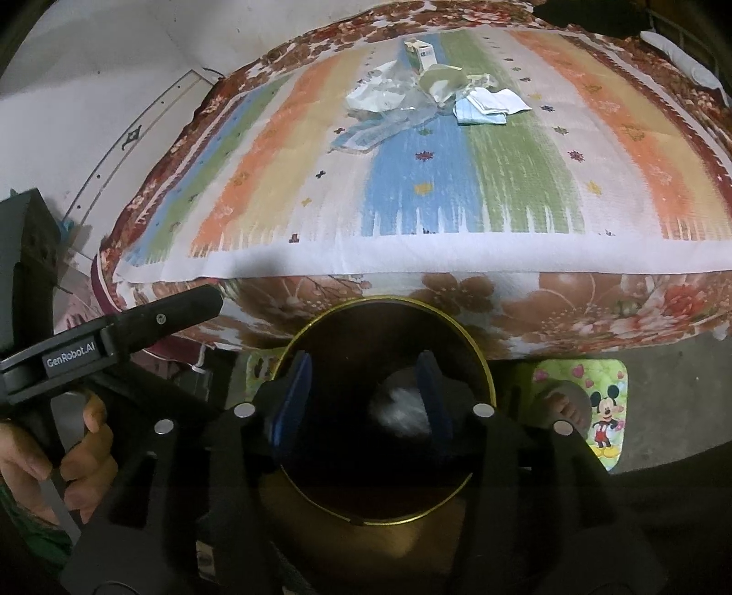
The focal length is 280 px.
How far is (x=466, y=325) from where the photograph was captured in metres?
0.333

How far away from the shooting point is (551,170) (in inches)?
9.22

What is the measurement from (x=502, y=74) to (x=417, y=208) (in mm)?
383

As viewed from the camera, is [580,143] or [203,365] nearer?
[580,143]

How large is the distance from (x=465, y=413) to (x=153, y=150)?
134.3 centimetres

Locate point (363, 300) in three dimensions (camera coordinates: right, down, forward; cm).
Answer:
(0.0, 1.2, 30.9)

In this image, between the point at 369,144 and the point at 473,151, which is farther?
the point at 369,144

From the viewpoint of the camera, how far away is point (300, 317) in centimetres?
38.0

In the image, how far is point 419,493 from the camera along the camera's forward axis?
8.23 inches

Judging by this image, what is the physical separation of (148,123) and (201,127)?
0.333 m

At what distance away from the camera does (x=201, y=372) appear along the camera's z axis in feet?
2.522

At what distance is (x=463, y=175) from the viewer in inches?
10.50

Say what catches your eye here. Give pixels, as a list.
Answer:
- cartoon floor mat (600, 407)

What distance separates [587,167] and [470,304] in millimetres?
217

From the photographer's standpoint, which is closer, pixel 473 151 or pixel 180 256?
pixel 473 151

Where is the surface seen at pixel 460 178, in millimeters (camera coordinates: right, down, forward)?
(101, -115, 266)

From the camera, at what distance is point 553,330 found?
0.990 ft

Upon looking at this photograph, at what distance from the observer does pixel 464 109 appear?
11.92 inches
